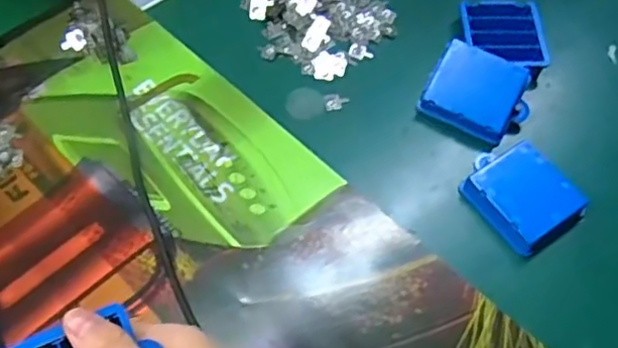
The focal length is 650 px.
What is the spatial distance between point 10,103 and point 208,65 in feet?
0.500

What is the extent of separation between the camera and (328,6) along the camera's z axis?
55.4 cm

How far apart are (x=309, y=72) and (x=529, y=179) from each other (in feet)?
0.622

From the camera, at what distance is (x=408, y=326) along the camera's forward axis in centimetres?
41.9

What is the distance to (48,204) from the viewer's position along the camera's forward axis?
458 mm

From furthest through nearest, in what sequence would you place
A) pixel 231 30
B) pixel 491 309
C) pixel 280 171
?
pixel 231 30 > pixel 280 171 > pixel 491 309

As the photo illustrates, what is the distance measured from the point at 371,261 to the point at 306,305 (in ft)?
0.178

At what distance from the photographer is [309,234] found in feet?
1.473

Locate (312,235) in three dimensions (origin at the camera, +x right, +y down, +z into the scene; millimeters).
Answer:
(2, 43, 449)

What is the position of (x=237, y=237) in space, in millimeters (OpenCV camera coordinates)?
(-49, 44, 448)

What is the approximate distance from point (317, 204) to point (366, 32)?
0.166 m

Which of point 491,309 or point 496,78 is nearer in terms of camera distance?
point 491,309

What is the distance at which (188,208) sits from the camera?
1.497 feet

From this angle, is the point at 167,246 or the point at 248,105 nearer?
the point at 167,246

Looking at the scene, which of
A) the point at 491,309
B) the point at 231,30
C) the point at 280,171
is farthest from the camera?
the point at 231,30

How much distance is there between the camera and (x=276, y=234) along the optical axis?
1.473 ft

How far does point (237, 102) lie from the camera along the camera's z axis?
1.659 feet

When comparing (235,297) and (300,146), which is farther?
(300,146)

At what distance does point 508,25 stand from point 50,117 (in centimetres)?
37.3

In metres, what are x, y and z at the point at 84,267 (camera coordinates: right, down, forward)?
(-0.150, 0.063, 0.435)

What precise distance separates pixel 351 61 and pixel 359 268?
0.584ft

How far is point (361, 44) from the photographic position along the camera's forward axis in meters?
0.536

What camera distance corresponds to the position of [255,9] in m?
0.550
